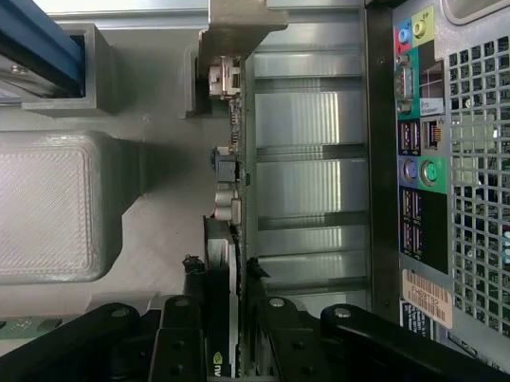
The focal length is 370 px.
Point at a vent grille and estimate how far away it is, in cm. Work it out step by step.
Location: (479, 69)
Edge pixels: (478, 45), (478, 319)
Span in pixels = 319 - 45 = 274 px
Real span ~ 10.9 cm
Depth = focal length * real span / span in pixels = 370 * 10.9 / 274 = 14.7 cm
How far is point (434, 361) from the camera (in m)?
0.08
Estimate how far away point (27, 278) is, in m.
0.07
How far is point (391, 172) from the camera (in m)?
0.20
